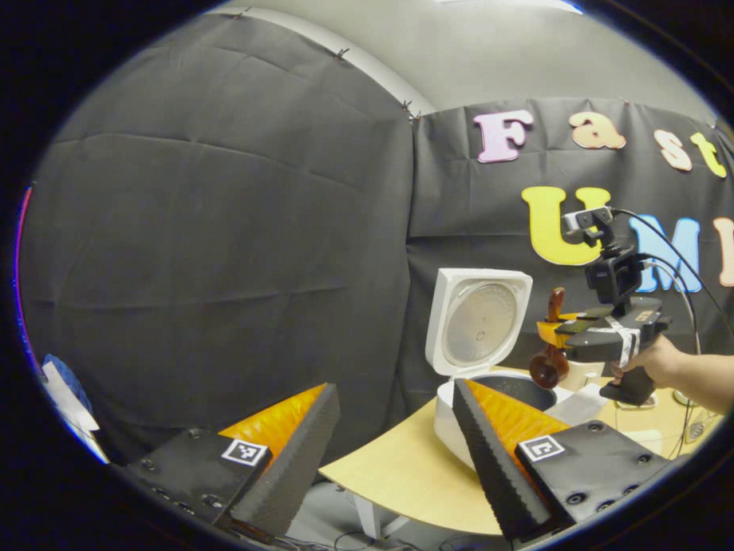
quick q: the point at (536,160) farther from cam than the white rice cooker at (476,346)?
Yes

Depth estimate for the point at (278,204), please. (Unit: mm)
661 millimetres

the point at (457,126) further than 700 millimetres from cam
Yes

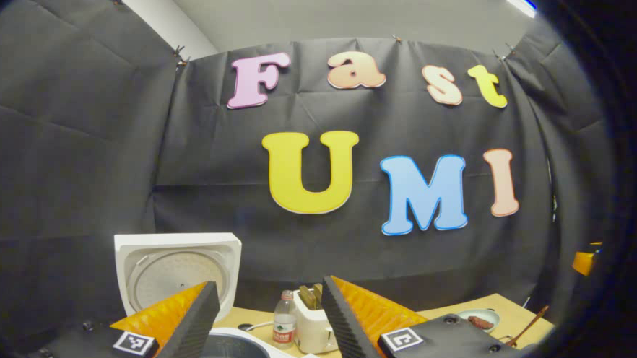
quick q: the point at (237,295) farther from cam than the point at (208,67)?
No

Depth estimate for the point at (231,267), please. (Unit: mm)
440 millimetres

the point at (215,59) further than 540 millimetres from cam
Yes

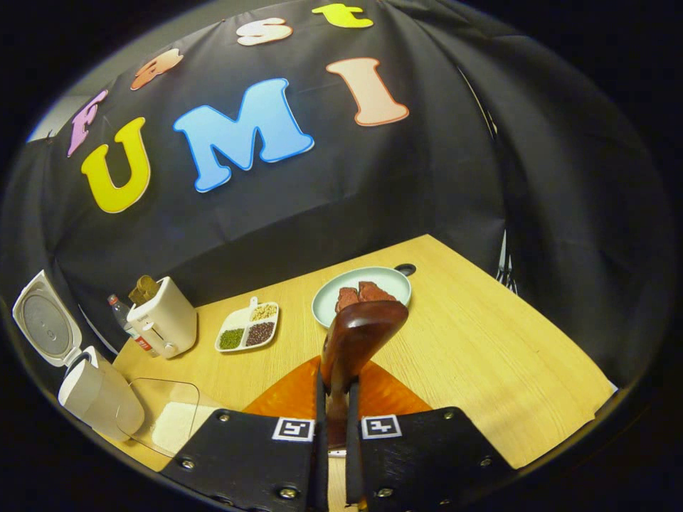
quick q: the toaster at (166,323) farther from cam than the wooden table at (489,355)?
Yes

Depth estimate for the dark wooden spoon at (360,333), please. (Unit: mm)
79 millimetres

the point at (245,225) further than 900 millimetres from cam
No

